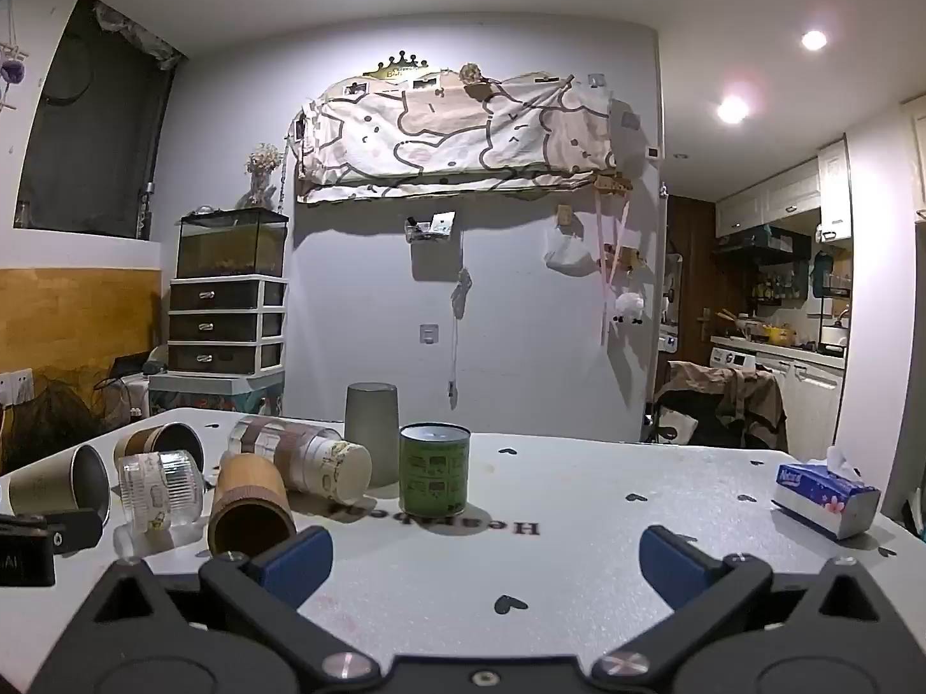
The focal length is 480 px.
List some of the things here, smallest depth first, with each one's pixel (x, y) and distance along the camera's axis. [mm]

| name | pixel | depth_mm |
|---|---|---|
| clear jar | [160, 491] | 346 |
| brown bamboo cup | [251, 514] | 352 |
| tissue pack | [842, 508] | 405 |
| metal cup | [169, 437] | 436 |
| green tin can | [434, 457] | 463 |
| clear jar | [311, 458] | 467 |
| clear glass cup | [371, 418] | 545 |
| glass fish tank | [251, 240] | 1175 |
| flower vase | [259, 190] | 1222 |

